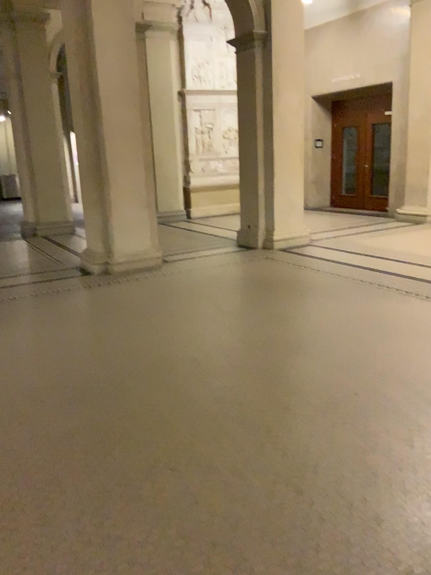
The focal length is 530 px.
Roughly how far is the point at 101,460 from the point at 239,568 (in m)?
0.98

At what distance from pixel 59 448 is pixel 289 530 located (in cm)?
131

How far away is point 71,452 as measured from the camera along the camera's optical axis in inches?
108

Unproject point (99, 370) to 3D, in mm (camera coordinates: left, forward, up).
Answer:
(825, 3775, -589)

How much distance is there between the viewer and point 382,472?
2.47 metres

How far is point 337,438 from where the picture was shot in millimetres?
2775

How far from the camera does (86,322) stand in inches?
190

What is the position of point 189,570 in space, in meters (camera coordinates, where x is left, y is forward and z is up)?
(0.09, 1.93, -1.03)

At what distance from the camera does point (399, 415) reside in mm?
2979

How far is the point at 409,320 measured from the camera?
4588 mm

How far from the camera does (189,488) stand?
2.42m

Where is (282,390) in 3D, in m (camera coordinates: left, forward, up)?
(-0.42, 3.36, -0.65)

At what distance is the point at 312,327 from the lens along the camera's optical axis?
4.50 m

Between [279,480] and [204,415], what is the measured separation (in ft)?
2.39

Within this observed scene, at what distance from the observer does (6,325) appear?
16.0ft

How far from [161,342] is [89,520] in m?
2.12

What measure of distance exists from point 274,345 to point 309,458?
5.20 ft
